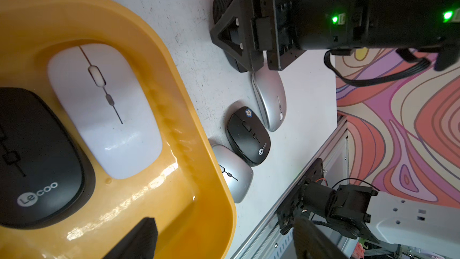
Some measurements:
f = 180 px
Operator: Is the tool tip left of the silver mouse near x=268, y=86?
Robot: yes
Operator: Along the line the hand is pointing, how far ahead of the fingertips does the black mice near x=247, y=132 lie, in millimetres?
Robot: 162mm in the pointing direction.
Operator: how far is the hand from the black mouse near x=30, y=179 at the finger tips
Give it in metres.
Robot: Roughly 0.127m.
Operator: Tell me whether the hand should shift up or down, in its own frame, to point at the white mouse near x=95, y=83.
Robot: Go up.
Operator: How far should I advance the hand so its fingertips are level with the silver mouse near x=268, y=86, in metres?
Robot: About 0.217m.
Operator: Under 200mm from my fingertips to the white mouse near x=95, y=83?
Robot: yes
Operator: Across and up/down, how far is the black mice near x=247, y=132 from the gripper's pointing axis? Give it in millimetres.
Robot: Move 34mm right and 35mm down.
